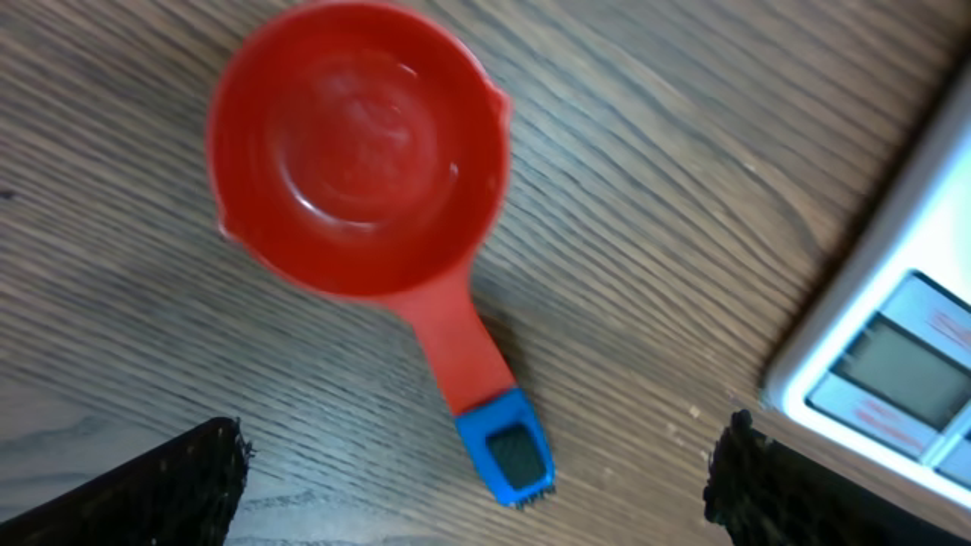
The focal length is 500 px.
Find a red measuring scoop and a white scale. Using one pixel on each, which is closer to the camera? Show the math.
Red measuring scoop: pixel (358, 141), depth ~ 12.5 cm
White scale: pixel (868, 381), depth ~ 16.9 cm
Depths: 12.5 < 16.9
Closer to the camera: red measuring scoop
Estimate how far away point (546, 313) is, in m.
0.158
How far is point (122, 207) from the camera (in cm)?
12.8
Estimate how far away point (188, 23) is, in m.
0.122
